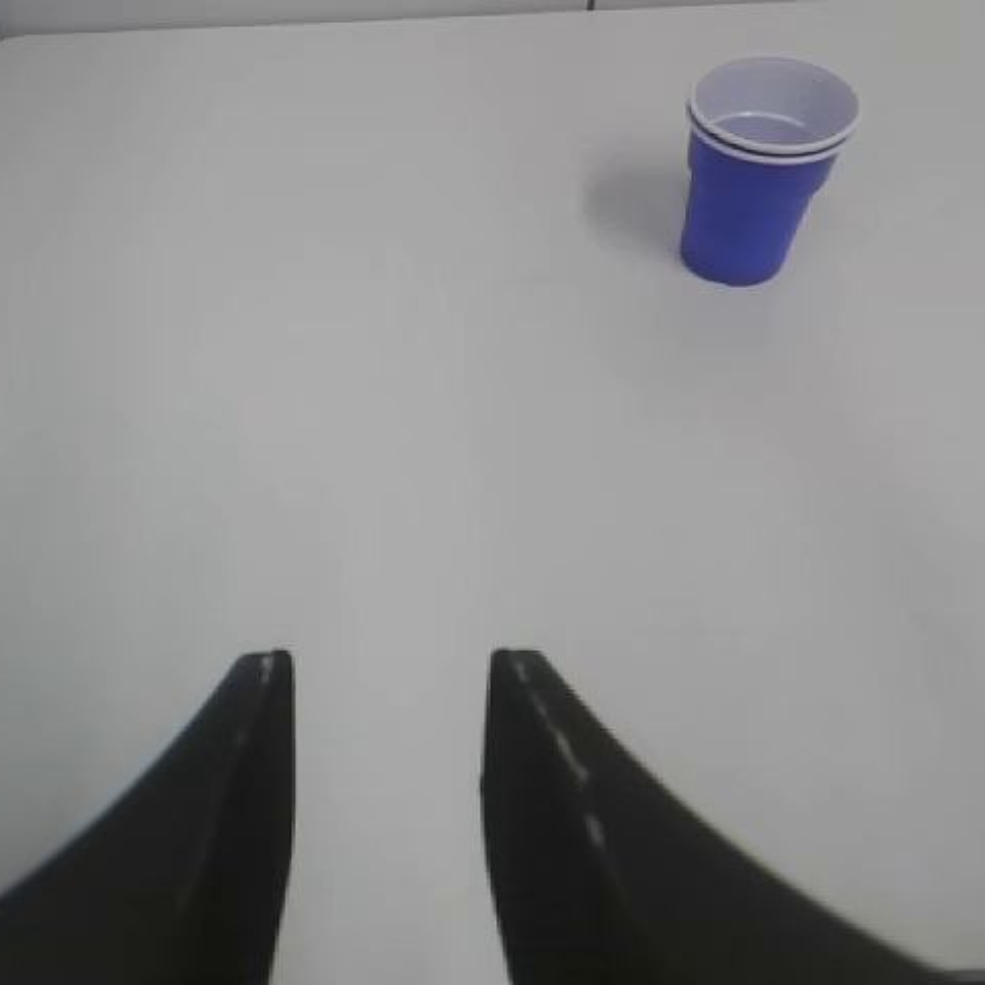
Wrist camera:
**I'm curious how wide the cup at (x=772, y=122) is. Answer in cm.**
6.1 centimeters

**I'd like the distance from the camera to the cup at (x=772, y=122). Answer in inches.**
19.0 inches

